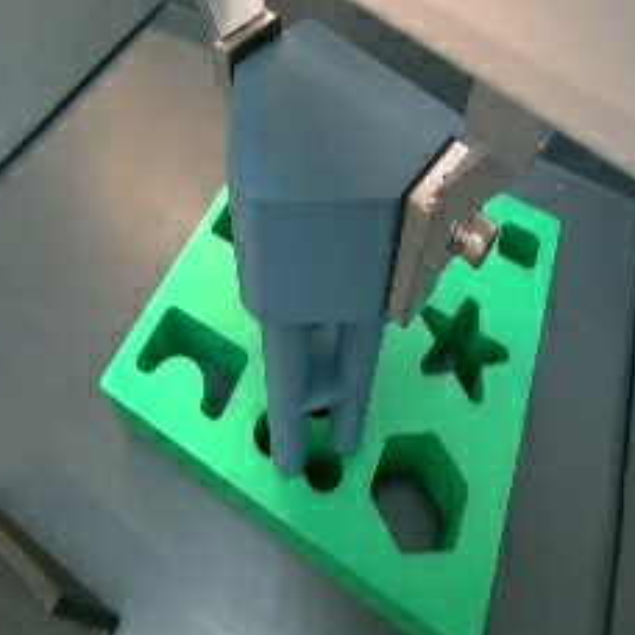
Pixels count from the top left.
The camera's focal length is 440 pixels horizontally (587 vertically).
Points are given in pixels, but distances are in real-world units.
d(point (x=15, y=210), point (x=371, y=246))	38.0 cm
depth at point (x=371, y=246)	13.0 cm
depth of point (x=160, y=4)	50.9 cm
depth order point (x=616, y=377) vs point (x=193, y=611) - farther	Point (x=616, y=377)
